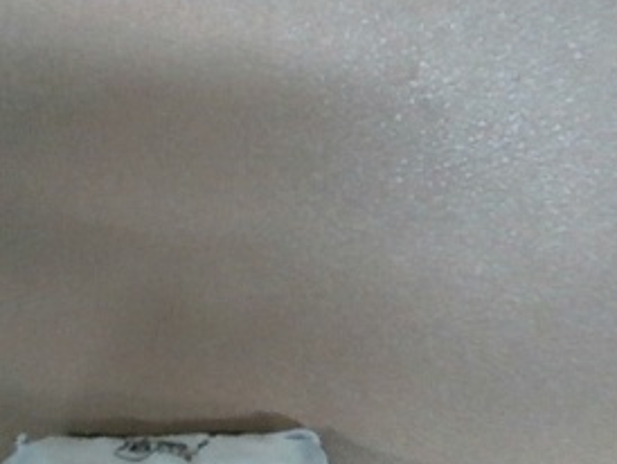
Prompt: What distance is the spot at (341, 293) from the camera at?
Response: 14.5cm

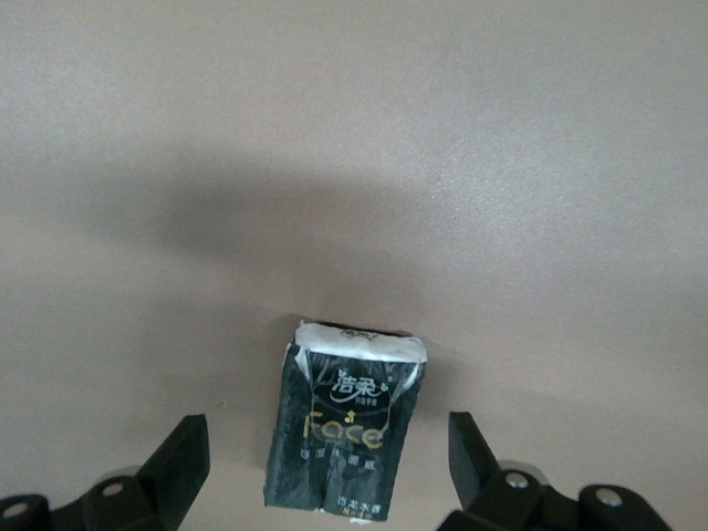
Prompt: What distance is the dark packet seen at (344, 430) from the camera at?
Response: 16.1cm

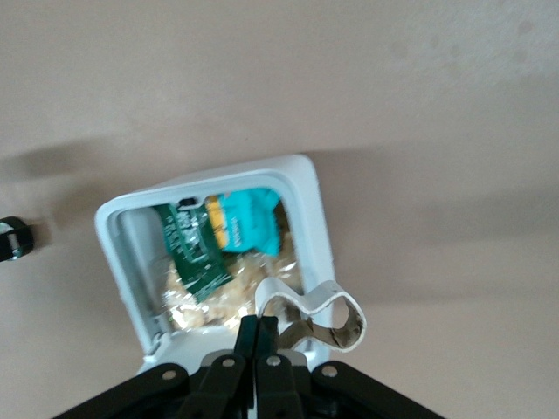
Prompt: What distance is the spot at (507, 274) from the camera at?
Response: 30.2cm

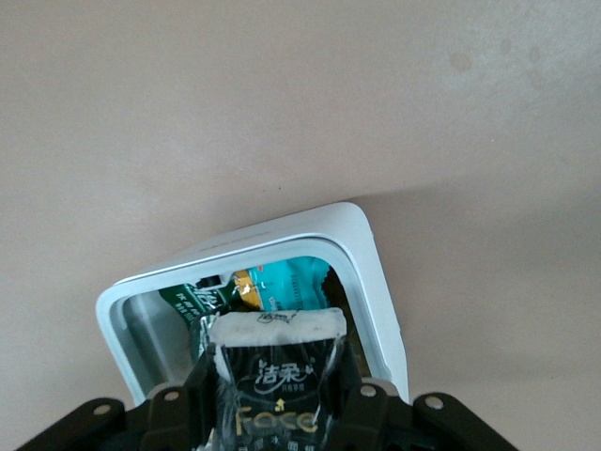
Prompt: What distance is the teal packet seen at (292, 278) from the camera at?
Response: 17.9cm

